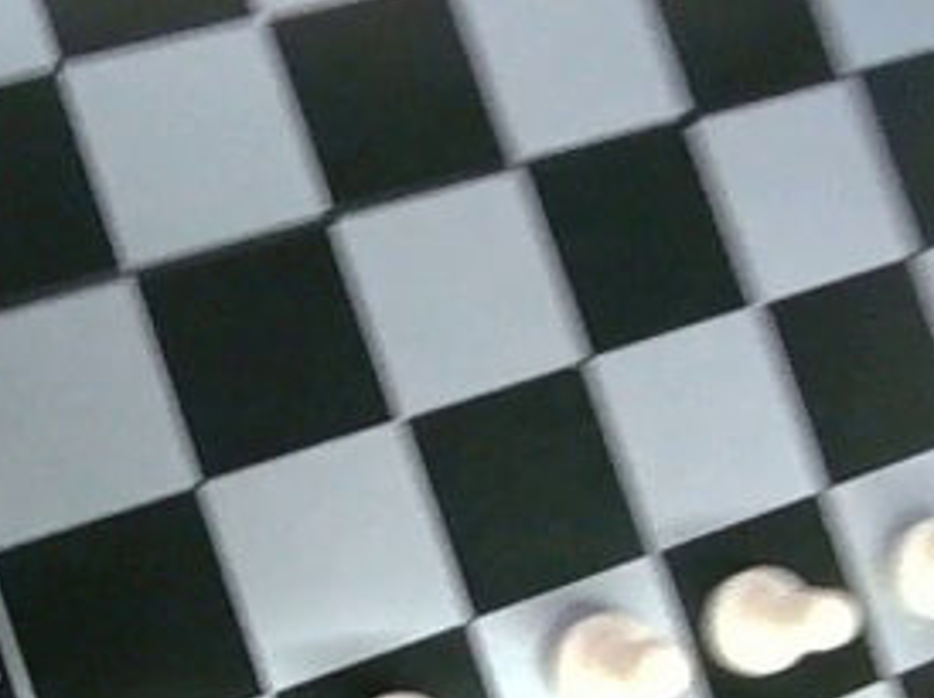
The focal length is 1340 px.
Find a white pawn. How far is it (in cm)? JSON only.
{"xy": [765, 617], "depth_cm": 19.8}
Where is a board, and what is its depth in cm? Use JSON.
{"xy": [393, 216], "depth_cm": 20.3}
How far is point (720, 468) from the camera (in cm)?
21.0
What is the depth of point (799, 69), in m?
0.22
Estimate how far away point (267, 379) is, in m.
0.20
